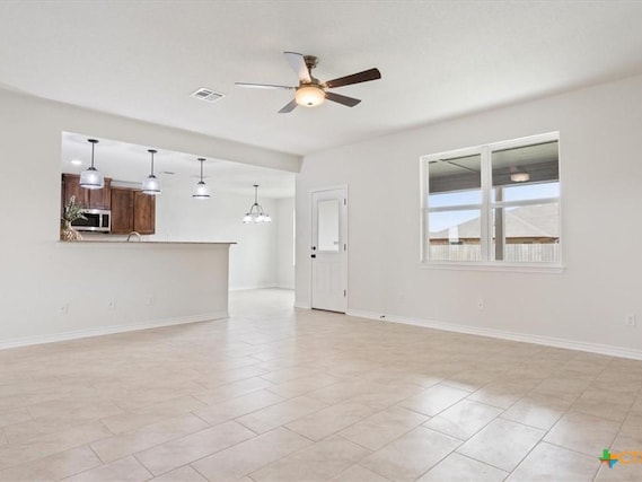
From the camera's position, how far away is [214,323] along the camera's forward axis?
5735 millimetres

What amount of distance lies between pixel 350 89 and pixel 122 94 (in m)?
2.44

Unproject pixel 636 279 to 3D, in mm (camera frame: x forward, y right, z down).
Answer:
(3813, 3044, 371)

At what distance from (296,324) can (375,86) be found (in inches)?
128

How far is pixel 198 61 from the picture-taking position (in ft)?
12.0

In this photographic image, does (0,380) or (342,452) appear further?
(0,380)

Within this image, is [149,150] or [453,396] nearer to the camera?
[453,396]

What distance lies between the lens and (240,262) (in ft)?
35.1

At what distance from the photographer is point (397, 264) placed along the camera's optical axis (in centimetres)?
580

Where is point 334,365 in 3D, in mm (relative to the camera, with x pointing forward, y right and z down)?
(3640, 124, 1115)

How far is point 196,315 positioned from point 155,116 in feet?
9.05

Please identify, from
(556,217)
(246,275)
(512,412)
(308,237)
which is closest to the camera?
(512,412)

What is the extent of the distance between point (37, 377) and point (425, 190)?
15.6 feet

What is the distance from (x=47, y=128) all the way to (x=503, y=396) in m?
5.27

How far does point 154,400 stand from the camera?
2843 mm

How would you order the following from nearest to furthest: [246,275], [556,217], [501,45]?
[501,45] < [556,217] < [246,275]

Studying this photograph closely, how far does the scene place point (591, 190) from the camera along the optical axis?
13.4 ft

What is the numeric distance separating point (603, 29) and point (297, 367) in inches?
143

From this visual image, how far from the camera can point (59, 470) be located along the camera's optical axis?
1944 millimetres

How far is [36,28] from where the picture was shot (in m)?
3.13

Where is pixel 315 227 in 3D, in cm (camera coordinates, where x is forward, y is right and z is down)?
(703, -9, -23)

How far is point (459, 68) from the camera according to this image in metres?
3.69

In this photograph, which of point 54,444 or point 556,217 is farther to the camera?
point 556,217
